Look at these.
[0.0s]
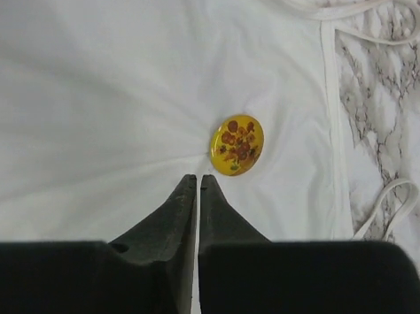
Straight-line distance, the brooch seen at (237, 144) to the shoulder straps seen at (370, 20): fifteen centimetres.
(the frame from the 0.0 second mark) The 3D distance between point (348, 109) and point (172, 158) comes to fifteen centimetres.
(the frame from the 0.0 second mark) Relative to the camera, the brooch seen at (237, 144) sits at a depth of twenty-four centimetres.
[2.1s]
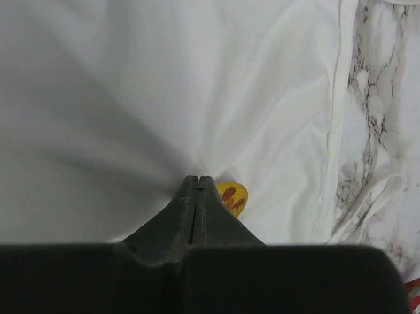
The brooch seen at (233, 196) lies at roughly seventeen centimetres from the camera.
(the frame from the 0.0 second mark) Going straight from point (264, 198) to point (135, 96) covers twelve centimetres.
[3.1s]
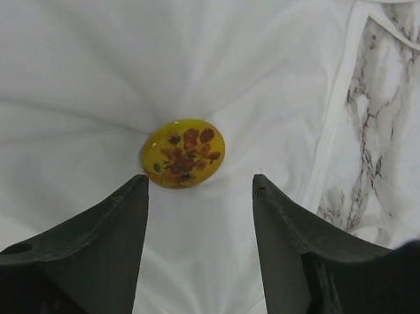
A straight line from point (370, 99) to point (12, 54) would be twenty centimetres long.
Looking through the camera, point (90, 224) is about nine centimetres away.
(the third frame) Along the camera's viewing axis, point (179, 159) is eighteen centimetres out.
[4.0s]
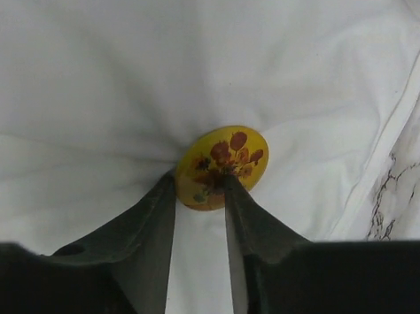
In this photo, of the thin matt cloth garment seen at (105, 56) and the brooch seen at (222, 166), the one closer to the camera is the thin matt cloth garment.
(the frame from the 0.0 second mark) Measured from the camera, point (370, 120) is twenty-eight centimetres away.
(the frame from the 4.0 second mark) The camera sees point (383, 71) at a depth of sixteen centimetres.
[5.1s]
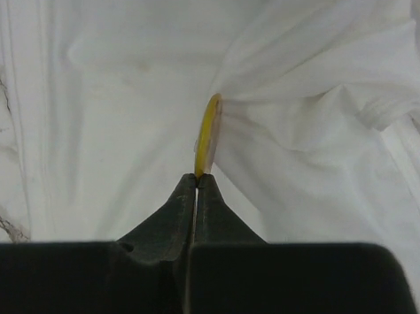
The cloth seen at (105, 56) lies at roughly twenty centimetres from the camera.
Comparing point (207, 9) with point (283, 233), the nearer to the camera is point (207, 9).
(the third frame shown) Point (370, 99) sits twenty-two centimetres from the camera.
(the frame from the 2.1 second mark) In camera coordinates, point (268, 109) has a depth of seventeen centimetres.
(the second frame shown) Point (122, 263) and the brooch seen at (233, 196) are thirteen centimetres apart.
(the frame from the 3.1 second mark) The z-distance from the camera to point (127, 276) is eleven centimetres.
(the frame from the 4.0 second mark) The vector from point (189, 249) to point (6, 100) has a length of ten centimetres.
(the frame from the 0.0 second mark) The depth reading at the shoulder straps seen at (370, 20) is twenty-six centimetres.
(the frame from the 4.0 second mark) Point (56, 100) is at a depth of twelve centimetres.
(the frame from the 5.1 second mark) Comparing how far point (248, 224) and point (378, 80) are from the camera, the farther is point (248, 224).
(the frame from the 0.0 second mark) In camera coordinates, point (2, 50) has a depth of eighteen centimetres.
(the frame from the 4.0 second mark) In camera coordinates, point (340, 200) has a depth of nineteen centimetres.
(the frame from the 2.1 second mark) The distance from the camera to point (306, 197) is twenty-two centimetres.
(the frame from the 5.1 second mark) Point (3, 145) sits twenty-three centimetres from the camera.
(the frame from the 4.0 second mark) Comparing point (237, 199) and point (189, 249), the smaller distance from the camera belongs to point (237, 199).
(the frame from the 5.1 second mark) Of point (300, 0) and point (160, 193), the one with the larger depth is point (160, 193).
